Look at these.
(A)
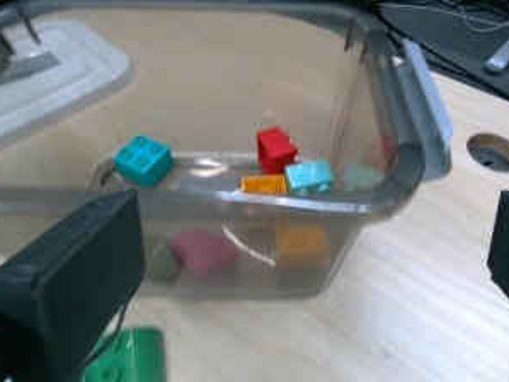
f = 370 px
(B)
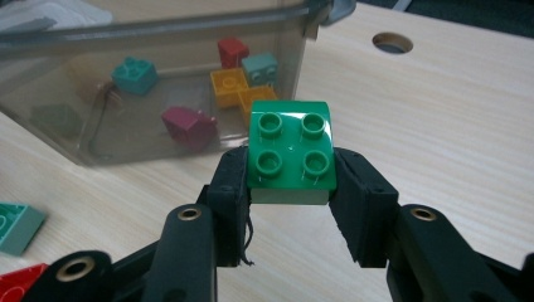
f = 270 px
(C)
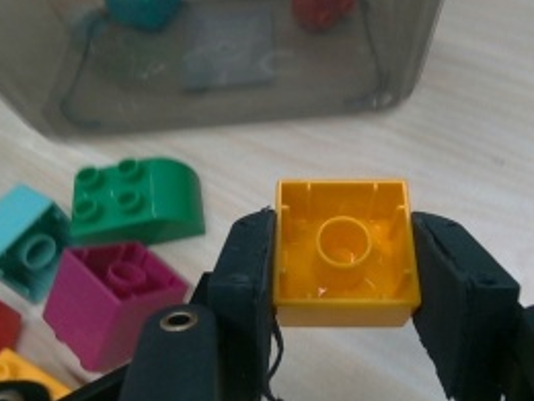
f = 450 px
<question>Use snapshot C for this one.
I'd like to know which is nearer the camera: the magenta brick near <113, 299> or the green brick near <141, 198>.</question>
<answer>the magenta brick</answer>
